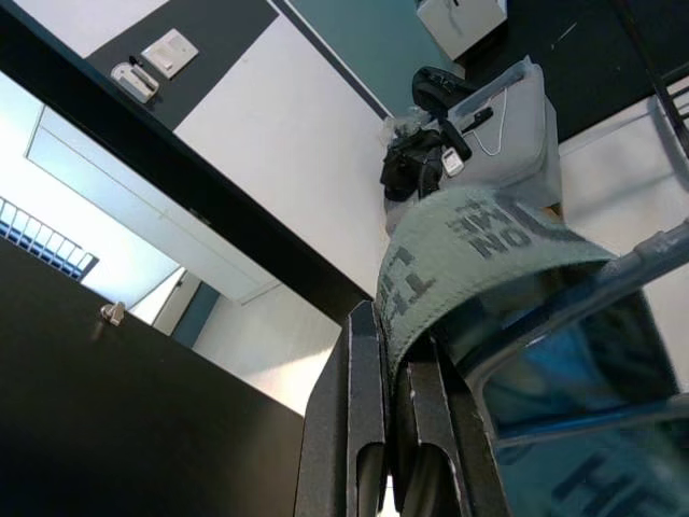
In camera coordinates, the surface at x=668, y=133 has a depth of 114.7cm.
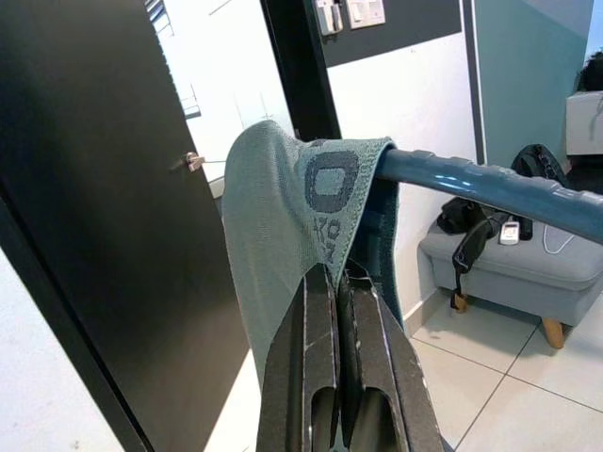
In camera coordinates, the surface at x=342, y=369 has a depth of 7.2cm.
